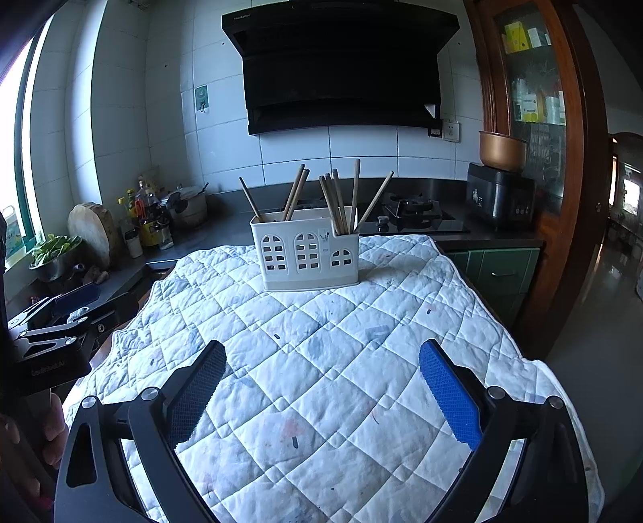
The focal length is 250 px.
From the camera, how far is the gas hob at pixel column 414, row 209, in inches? About 35.4 in.
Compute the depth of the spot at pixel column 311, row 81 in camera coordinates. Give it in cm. Close to 82.3 cm.
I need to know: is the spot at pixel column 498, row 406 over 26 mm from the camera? yep
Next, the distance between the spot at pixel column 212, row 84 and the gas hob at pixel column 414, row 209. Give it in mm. approx 1132 mm
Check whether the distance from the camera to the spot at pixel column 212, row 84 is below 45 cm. nope
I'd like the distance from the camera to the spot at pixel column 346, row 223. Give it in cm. That's 41.8 cm.
